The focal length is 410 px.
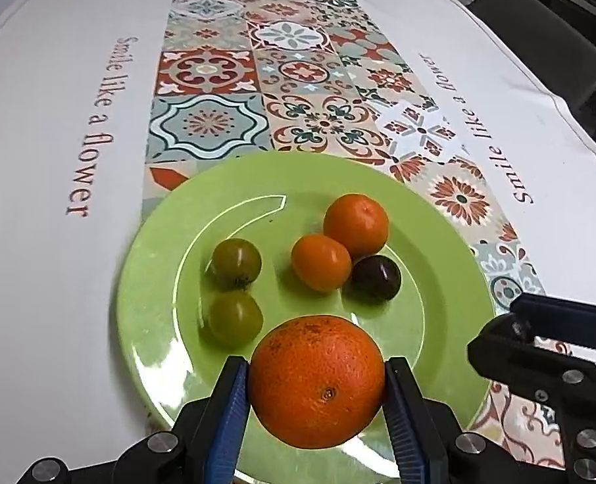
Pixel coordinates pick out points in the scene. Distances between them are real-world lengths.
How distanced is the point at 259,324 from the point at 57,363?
0.116m

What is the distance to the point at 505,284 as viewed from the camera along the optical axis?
273 mm

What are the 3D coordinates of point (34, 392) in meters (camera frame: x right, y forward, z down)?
(-0.144, 0.174, 0.078)

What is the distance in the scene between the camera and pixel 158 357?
0.604ft

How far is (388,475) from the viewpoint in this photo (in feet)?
0.538

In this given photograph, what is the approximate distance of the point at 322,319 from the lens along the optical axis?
117mm

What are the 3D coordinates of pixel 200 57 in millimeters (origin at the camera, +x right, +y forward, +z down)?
(-104, 390, -196)

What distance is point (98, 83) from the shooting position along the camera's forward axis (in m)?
0.339

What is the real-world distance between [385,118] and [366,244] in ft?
0.611

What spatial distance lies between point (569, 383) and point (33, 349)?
251mm

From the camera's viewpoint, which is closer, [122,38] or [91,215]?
[91,215]

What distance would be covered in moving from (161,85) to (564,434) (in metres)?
0.388

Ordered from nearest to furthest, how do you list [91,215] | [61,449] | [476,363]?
1. [476,363]
2. [61,449]
3. [91,215]

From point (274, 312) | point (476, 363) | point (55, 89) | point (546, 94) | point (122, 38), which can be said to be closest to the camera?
point (476, 363)

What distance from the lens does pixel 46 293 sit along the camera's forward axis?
0.686 feet

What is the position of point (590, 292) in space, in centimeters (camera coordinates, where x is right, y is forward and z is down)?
(25.8, 28.8, 4.1)

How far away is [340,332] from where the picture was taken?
112 mm

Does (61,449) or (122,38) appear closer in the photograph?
(61,449)

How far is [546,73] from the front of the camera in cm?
56.5

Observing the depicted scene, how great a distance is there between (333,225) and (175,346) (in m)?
0.112

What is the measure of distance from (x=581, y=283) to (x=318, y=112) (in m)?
0.284

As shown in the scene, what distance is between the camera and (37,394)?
0.174 metres

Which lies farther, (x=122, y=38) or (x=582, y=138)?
(x=582, y=138)
